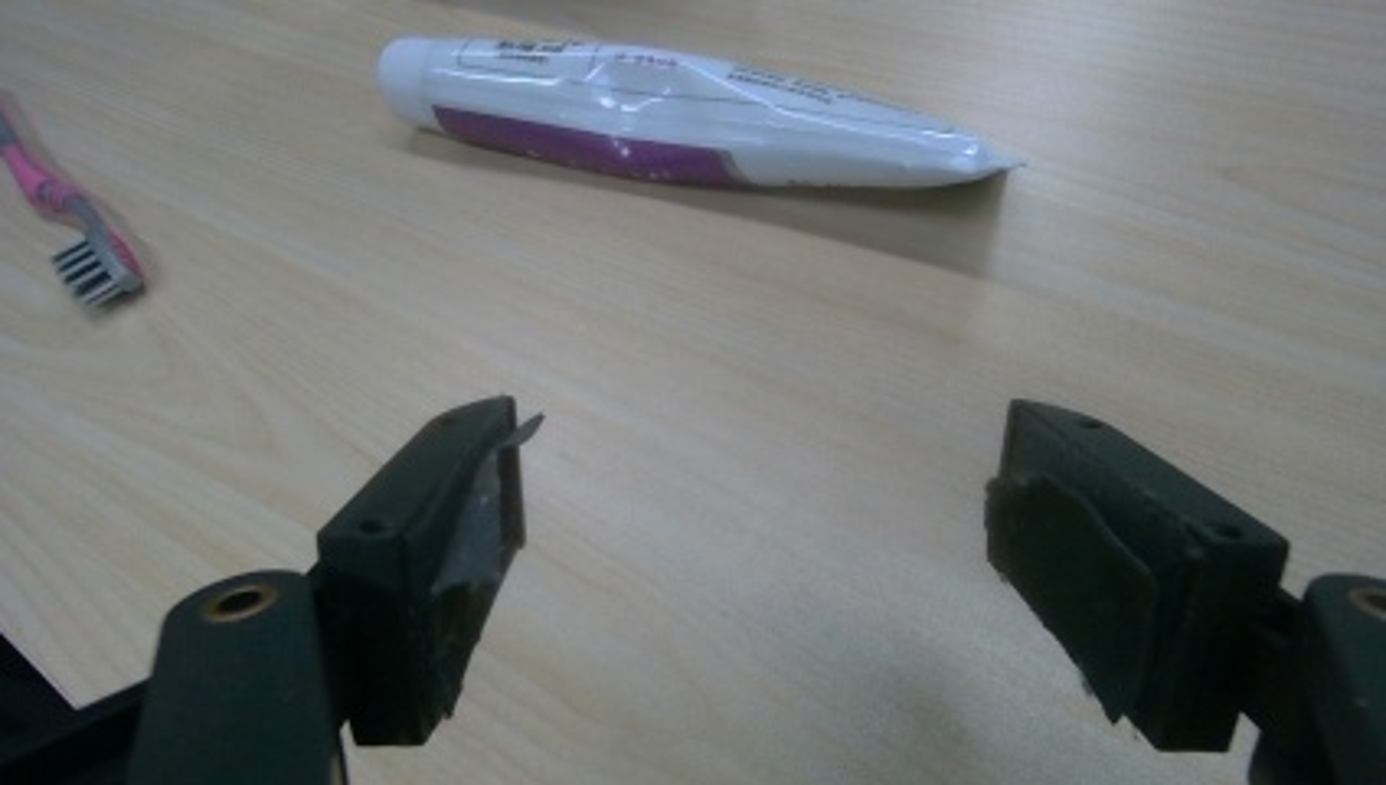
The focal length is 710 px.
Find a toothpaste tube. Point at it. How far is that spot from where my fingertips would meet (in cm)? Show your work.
Where the fingertips would meet: pixel (747, 433), depth ~ 11.2 cm
Toothpaste tube: pixel (622, 109), depth ~ 20.7 cm
Ahead = object depth - fingertip depth = 20.7 - 11.2 = 9.5 cm
Right of the fingertips ~ -2.9 cm
Down from the fingertips ~ -8.9 cm
Straight-line distance = sqrt(ahead**2 + right**2 + down**2) = sqrt(9.5**2 + (-2.9)**2 + (-8.9)**2) = 13.3 cm
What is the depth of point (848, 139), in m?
0.181
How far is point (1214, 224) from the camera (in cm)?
18.3
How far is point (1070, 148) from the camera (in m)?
0.206
